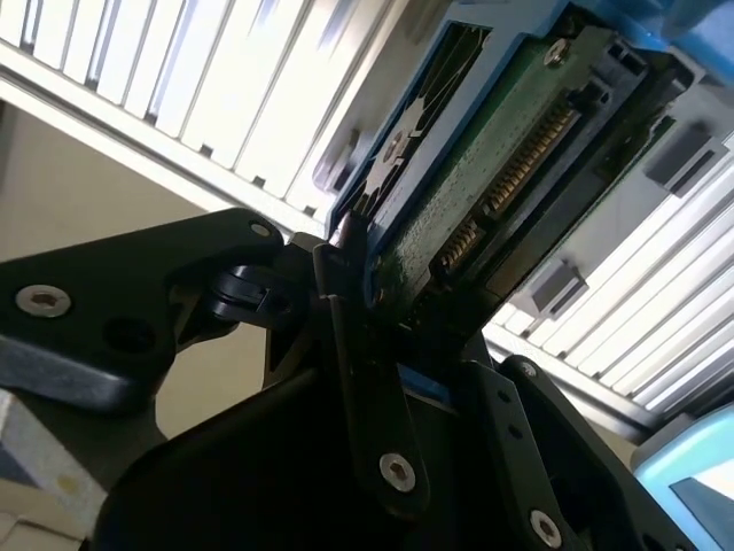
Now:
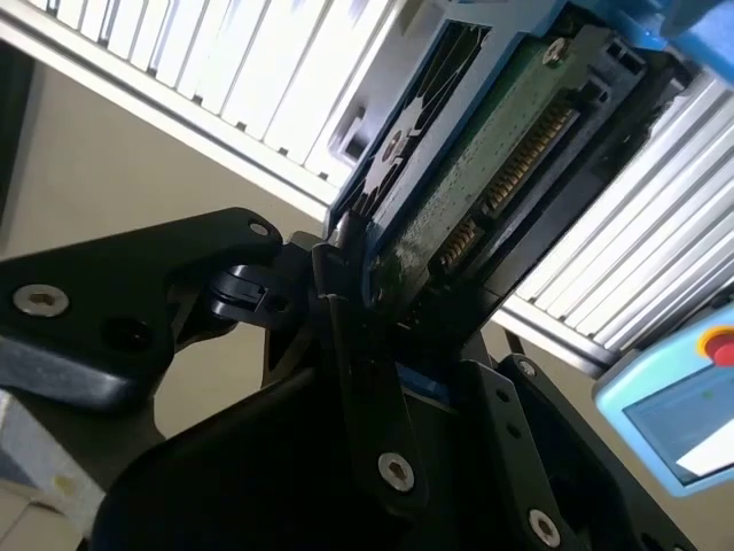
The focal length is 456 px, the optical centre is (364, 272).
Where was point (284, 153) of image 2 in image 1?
[261, 183]
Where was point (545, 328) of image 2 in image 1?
[578, 388]
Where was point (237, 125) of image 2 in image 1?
[201, 150]
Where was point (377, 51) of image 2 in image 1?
[375, 59]
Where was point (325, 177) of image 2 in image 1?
[311, 212]
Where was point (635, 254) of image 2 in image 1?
[690, 306]
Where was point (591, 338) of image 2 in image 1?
[630, 398]
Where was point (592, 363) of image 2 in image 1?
[632, 427]
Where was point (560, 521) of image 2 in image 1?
on the gripper
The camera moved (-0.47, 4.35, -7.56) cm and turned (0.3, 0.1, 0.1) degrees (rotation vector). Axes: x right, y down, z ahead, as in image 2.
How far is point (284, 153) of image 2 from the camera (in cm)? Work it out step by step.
Same point in image 1: (261, 183)
Lens distortion: small
With the camera's turn undone = (261, 183) rotated by (-0.3, -0.1, -0.1) degrees = (260, 186)
Parallax in y = 186 − 153 = 33 px
Pixels from centre = 186 − 272 = -86 px
Depth = (focal length × move down − pixels from centre × move ahead) / parallax = (456 × 4.35 − (-86) × (-7.56)) / 33 = (1983.6 − 650.16) / 33 = 1333.44 / 33 = 40.4 cm
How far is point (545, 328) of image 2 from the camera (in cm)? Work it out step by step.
Same point in image 1: (578, 388)
Lens distortion: small
With the camera's turn undone = (578, 388) rotated by (-0.3, -0.1, -0.1) degrees = (578, 390)
Parallax in y = 390 − 328 = 62 px
Pixels from centre = 390 − 272 = 118 px
Depth = (focal length × move down − pixels from centre × move ahead) / parallax = (456 × 4.35 − 118 × (-7.56)) / 62 = (1983.6 − (-892.08)) / 62 = 2875.68 / 62 = 46.4 cm
